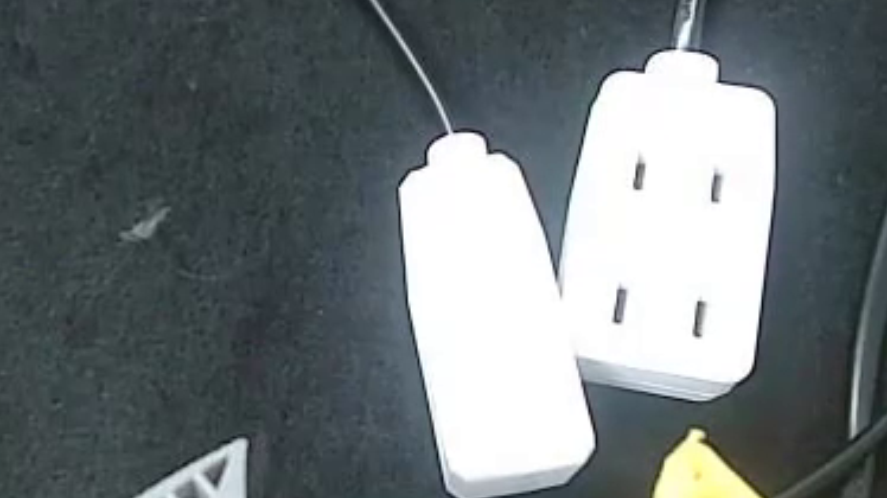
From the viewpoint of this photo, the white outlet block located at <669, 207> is 16.0 cm away.
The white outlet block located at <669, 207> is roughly 2.9 cm across.
